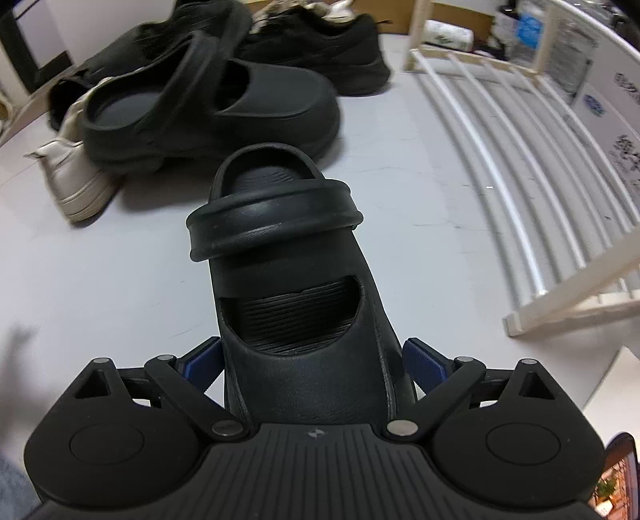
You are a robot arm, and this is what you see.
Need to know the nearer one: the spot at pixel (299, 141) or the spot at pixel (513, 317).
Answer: the spot at pixel (513, 317)
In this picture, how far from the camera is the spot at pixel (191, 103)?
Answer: 7.0 in
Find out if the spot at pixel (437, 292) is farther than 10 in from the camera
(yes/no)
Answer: no
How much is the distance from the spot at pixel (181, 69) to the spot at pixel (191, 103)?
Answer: 1.1 in
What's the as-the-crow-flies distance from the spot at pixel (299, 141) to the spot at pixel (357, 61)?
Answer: 6.7 in
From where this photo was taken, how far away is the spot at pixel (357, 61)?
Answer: 11.8 in
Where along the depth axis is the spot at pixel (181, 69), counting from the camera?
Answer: 6.2 in
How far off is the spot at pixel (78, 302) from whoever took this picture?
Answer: 8.9 in
